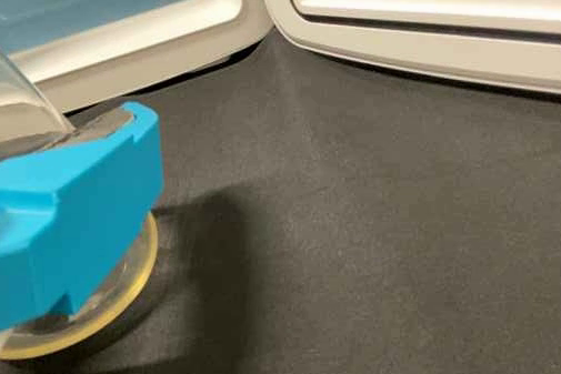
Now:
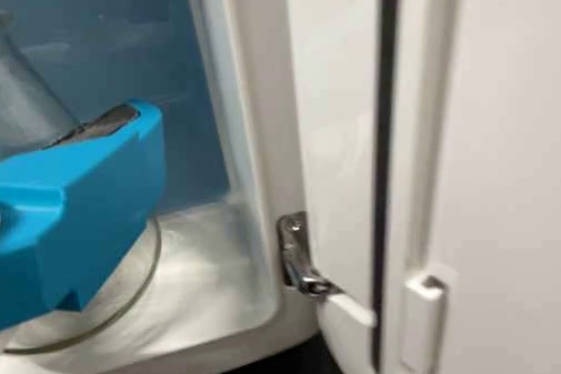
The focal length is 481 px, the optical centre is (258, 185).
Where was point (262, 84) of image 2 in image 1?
out of view
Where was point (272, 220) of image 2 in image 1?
out of view
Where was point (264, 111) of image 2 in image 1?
out of view
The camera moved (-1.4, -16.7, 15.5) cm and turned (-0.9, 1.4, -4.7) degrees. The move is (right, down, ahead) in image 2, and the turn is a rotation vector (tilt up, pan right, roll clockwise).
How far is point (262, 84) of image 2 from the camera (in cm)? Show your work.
In image 1: out of view, so can't triangulate
Depth by eye ≈ 14.0 cm
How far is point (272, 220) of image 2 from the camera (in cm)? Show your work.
In image 1: out of view, so can't triangulate
Depth by eye ≈ 16.6 cm
